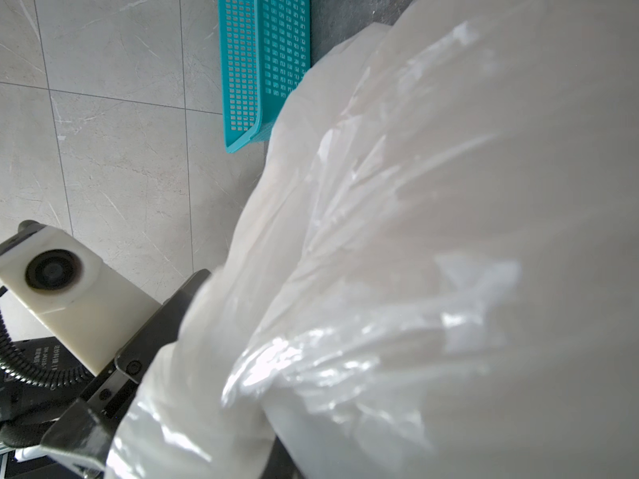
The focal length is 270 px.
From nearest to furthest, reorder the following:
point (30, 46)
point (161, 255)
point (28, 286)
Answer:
point (28, 286) < point (30, 46) < point (161, 255)

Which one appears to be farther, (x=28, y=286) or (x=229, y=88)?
(x=229, y=88)

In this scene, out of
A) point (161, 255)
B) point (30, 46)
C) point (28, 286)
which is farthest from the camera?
point (161, 255)

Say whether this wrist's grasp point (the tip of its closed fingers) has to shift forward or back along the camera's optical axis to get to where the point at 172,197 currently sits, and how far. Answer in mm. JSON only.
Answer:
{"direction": "forward", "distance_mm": 595}

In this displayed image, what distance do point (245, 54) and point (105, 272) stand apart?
599 mm

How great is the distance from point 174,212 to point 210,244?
0.125 m

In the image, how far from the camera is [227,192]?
0.756 meters

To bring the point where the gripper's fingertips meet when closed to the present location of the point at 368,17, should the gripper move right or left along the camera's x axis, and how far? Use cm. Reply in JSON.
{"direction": "right", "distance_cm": 6.2}

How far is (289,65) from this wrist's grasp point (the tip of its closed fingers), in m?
0.450

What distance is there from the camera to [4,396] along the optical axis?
0.164m

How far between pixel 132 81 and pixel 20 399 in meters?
0.651

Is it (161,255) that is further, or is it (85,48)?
(161,255)

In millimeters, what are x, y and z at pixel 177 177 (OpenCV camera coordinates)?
(-371, -150, 685)

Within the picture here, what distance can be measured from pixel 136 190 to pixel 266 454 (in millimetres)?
741

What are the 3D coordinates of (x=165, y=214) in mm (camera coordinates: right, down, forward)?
(-403, -61, 690)

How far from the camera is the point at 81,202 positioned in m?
0.595

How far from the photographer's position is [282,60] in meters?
0.413

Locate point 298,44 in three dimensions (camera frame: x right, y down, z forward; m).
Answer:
(-0.035, -0.292, 0.431)

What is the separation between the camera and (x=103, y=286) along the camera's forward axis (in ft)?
0.498

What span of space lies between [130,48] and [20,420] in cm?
69.1

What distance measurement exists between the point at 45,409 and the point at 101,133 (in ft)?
2.004

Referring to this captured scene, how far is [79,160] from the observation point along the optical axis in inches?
22.72

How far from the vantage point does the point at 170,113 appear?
647 mm

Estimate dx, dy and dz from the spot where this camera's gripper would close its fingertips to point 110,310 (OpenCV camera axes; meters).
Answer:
(-0.122, -0.011, 0.061)

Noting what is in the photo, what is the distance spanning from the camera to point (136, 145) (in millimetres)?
626

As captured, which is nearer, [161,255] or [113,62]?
[113,62]

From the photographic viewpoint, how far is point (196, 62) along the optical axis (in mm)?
649
